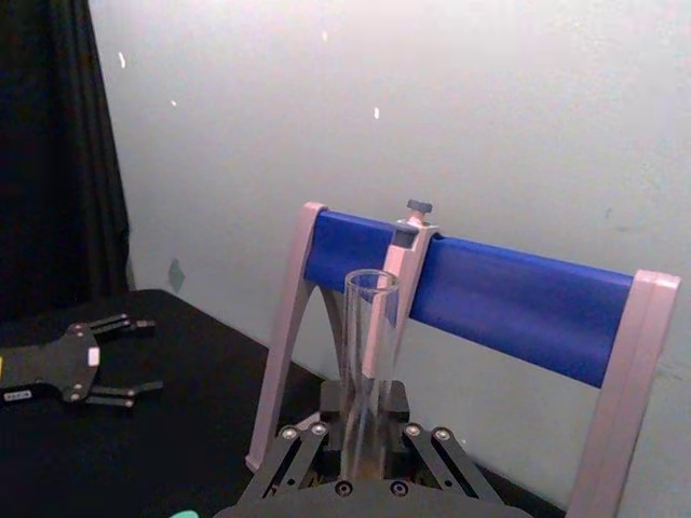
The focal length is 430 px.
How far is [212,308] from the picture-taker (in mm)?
784

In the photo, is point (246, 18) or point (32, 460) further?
point (246, 18)

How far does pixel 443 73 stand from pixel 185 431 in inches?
18.70

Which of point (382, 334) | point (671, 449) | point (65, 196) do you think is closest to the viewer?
point (382, 334)

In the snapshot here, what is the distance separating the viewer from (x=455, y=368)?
460 millimetres

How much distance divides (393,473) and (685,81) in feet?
1.08

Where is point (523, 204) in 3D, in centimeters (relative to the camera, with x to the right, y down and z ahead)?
(16.1, -4.9, 37.8)

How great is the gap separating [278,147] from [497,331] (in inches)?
15.83

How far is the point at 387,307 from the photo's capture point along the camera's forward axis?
12.8 cm

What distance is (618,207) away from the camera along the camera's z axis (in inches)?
13.03

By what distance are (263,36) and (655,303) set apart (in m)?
0.53

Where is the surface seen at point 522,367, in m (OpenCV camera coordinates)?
(0.174, 0.105, 0.410)

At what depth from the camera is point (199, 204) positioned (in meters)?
0.74

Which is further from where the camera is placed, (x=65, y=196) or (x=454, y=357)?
(x=65, y=196)

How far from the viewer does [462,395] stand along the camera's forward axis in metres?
0.46

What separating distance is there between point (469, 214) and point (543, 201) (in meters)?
0.07

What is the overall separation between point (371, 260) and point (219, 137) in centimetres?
41.8

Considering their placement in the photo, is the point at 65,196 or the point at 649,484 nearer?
the point at 649,484

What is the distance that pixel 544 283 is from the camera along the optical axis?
26.8 cm

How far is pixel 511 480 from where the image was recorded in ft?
1.44

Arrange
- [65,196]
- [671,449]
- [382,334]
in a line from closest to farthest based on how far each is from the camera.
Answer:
[382,334]
[671,449]
[65,196]

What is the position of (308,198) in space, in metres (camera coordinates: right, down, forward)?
(-0.045, -0.081, 0.560)

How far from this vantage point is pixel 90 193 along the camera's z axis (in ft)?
2.93
